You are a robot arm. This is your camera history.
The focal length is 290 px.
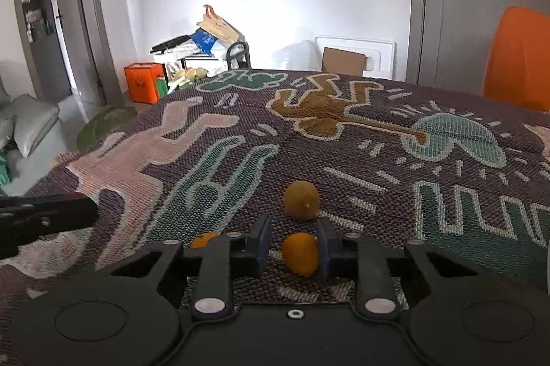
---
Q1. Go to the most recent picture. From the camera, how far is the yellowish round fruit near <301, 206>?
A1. 19.1 centimetres

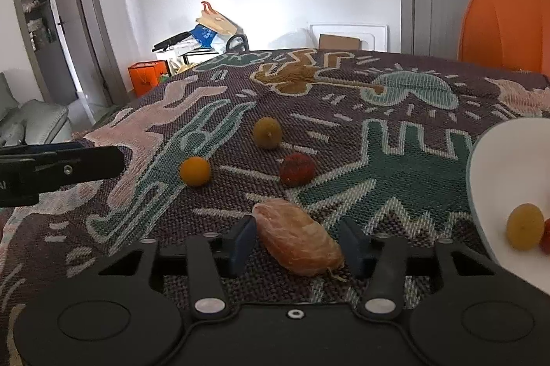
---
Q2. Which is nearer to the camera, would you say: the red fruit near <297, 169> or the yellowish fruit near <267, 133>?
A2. The red fruit

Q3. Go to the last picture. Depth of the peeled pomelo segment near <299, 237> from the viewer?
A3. 15.8 centimetres

